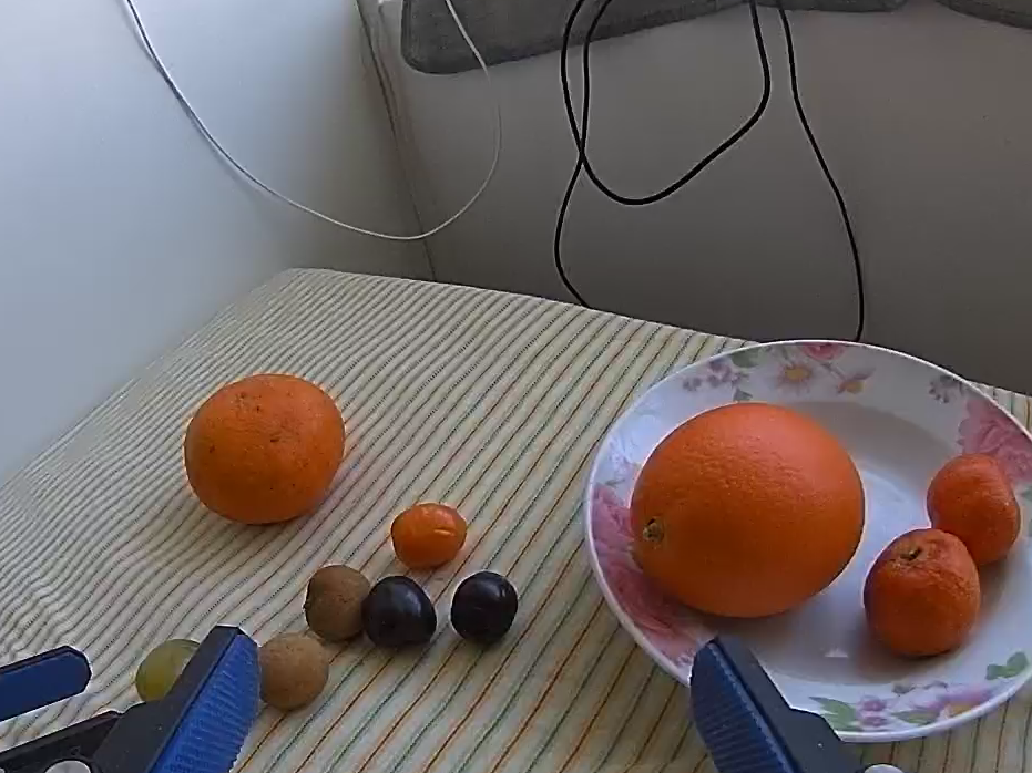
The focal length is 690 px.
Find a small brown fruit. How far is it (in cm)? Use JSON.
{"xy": [339, 589], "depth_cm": 23.8}
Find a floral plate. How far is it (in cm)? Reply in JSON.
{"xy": [893, 409], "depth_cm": 23.9}
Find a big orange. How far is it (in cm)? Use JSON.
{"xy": [745, 504], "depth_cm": 17.0}
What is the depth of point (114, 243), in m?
0.427
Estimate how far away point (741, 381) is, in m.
0.265
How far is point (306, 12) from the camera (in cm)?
49.0
